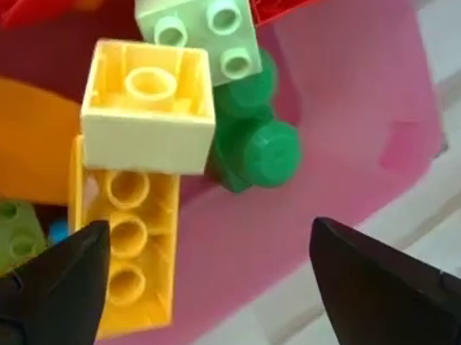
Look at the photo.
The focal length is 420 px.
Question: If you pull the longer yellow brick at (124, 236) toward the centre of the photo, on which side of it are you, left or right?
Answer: right

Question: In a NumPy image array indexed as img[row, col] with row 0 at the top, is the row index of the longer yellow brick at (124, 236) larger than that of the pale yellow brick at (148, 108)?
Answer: yes

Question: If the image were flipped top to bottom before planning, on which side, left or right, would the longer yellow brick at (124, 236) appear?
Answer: left

